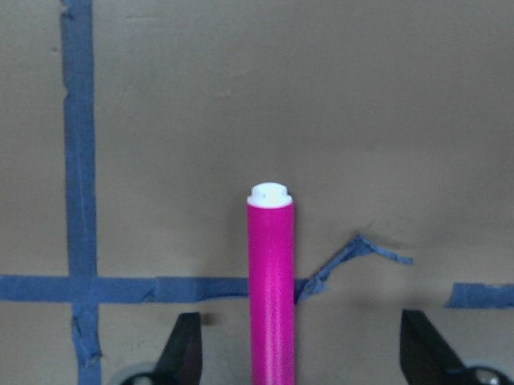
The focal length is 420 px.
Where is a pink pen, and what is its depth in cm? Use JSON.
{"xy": [269, 204], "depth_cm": 14.1}
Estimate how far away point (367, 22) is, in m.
0.142
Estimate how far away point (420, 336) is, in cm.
12.5
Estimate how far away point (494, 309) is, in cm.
16.0
